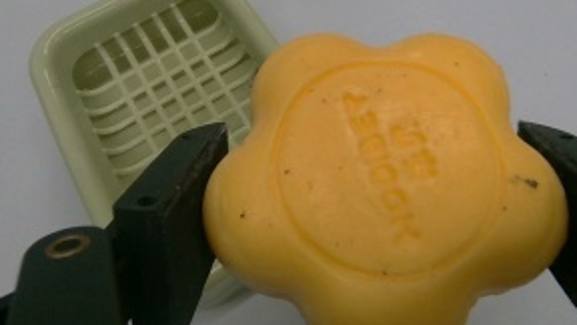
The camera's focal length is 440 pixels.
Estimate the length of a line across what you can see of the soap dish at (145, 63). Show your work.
Actual size ≈ 8.4 cm
Edge pixels: (56, 140), (254, 15)
Apparent size = sqrt((254 - 56)^2 + (140 - 15)^2) = 234 px
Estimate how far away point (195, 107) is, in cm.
17.2
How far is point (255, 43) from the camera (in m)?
0.167
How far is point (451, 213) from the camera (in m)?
0.062
